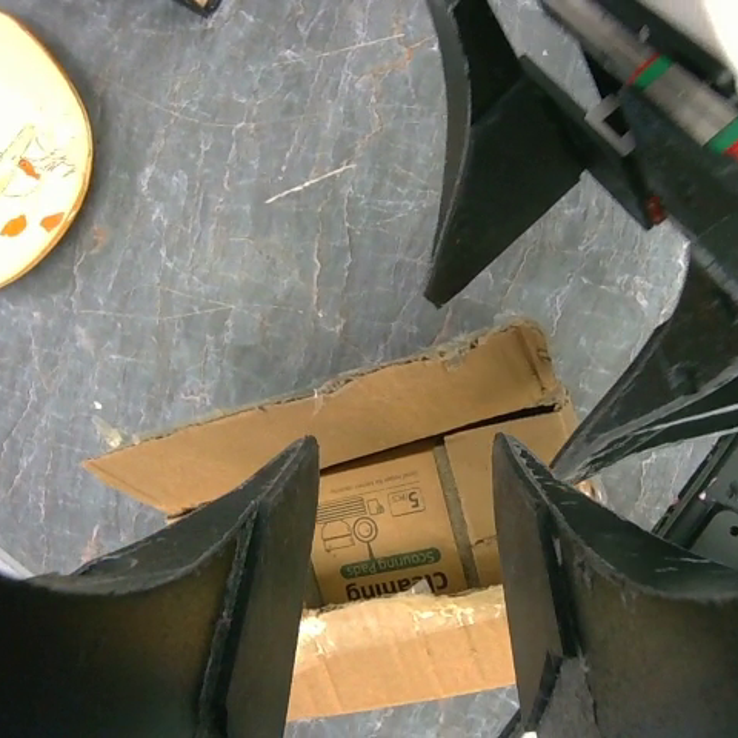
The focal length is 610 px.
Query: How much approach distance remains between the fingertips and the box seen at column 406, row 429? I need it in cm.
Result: That'd be 7 centimetres.
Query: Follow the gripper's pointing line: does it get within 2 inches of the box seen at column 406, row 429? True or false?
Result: false
